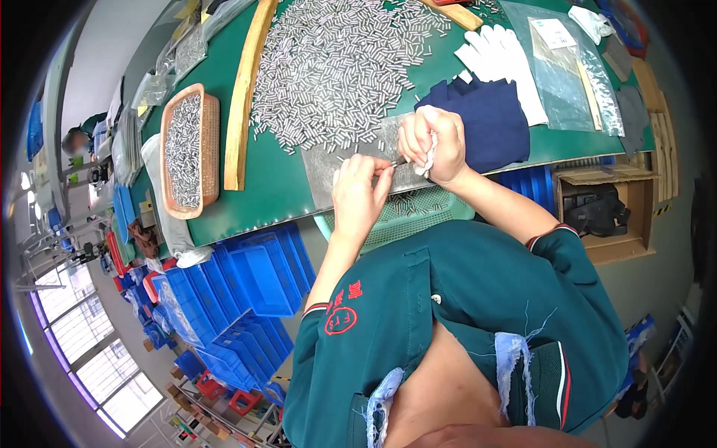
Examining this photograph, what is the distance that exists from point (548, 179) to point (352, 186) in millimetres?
519

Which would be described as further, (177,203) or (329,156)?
(177,203)

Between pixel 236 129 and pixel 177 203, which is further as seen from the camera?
pixel 177 203

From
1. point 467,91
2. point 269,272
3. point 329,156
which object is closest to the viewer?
point 467,91

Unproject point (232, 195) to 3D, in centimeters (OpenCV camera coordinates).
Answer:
(-27.1, -7.3, 43.0)

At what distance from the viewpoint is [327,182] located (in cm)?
36.1

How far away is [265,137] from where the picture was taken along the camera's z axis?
36.9 cm

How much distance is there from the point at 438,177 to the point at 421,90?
150 millimetres

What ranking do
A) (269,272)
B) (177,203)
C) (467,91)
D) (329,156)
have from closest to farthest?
(467,91)
(329,156)
(177,203)
(269,272)

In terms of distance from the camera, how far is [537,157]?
25.2 centimetres

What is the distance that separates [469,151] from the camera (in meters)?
0.261

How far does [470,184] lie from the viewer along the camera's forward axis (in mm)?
247

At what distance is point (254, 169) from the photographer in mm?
397

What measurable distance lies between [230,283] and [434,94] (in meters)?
1.238

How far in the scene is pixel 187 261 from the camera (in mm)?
510

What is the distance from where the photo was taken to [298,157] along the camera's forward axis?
36.1cm

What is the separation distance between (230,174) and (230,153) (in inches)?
1.66

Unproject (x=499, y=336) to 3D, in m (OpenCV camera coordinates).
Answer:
(0.097, 0.074, 0.125)

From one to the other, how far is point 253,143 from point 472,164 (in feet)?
1.240

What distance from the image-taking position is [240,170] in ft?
1.279

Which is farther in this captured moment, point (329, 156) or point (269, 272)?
point (269, 272)

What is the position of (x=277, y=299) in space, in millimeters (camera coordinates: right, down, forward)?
(-449, 380, 1152)

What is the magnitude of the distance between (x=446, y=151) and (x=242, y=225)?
0.412 meters
